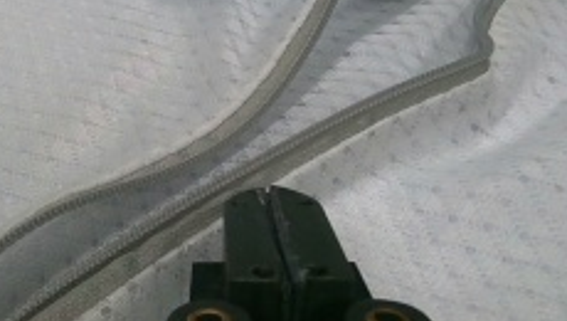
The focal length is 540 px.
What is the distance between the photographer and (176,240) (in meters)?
0.100

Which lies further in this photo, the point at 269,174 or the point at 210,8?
the point at 210,8

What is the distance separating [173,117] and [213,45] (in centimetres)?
2.7

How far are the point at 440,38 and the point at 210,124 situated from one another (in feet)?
0.230

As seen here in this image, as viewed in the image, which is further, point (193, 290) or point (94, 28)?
point (94, 28)

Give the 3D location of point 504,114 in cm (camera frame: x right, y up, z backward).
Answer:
(5.6, 1.1, -14.7)

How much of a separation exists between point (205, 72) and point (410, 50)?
2.17 inches

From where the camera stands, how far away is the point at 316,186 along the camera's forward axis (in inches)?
4.82

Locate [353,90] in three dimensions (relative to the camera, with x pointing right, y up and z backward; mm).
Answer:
(17, 17, -140)

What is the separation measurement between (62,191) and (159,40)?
0.174ft

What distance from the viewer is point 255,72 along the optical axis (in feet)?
0.462

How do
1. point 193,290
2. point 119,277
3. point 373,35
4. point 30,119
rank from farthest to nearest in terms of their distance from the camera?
point 373,35
point 30,119
point 119,277
point 193,290

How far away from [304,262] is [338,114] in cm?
6.0

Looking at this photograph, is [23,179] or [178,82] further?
[178,82]

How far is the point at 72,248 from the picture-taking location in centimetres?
10.6

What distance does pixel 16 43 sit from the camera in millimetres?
141

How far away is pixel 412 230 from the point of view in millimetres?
123

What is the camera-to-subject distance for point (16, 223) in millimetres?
107

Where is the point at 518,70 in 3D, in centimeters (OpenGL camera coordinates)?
(6.2, 2.4, -15.5)

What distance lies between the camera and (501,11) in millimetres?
166

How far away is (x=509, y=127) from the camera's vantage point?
145 mm

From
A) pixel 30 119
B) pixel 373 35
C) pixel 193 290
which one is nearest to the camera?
pixel 193 290

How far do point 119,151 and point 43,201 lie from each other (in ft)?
0.070
